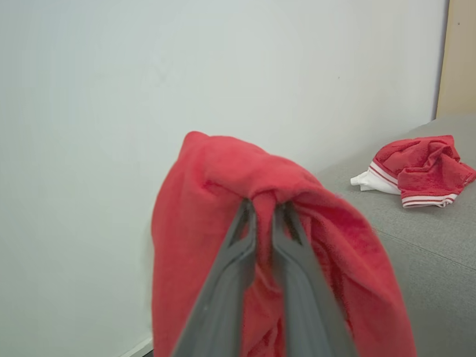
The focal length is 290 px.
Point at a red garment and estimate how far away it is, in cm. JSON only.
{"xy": [418, 163], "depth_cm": 49.6}
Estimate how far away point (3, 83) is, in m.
0.350
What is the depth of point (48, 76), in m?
0.382
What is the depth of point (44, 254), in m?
0.431
